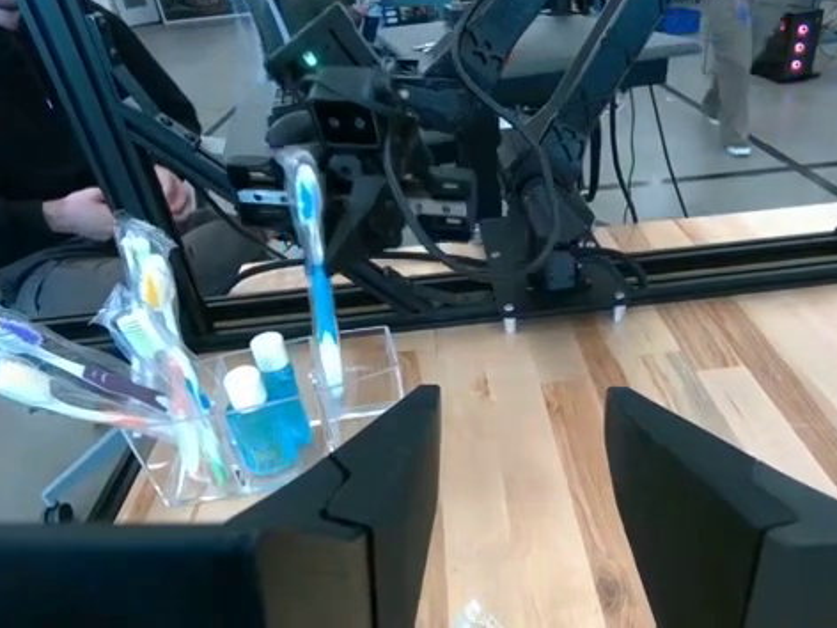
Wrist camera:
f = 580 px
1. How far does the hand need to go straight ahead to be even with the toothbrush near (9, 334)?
18.9 cm
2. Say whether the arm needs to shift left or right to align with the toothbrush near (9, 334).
Left
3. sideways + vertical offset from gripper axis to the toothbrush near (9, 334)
25.9 cm left / 6.5 cm down
